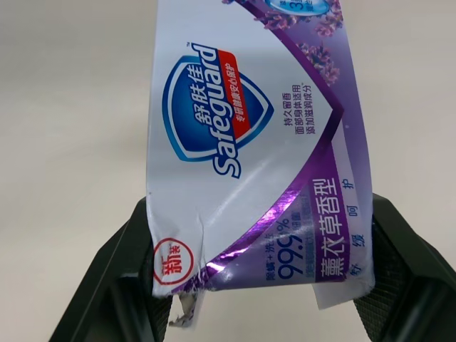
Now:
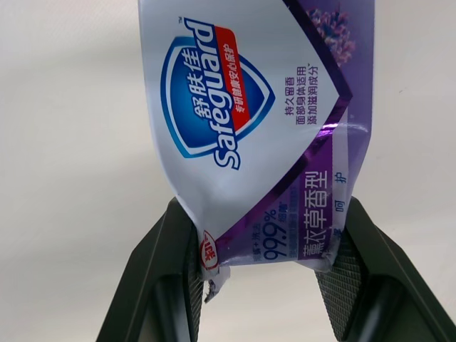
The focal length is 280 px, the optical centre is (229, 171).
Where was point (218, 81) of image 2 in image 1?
moved
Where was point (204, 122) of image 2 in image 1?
moved
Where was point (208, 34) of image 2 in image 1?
moved
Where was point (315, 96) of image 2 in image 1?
moved
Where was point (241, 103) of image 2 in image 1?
moved
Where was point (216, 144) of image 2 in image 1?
moved
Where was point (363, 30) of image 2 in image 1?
moved
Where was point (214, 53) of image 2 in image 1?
moved
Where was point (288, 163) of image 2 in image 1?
moved
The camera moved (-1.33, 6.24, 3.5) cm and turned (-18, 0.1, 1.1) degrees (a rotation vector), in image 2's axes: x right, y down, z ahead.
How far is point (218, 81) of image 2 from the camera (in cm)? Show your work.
Same point in image 1: it moved, so can't triangulate
Depth by eye ~ 6.6 cm
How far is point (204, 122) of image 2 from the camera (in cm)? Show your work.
Same point in image 1: it moved, so can't triangulate
Depth by eye ~ 6.7 cm
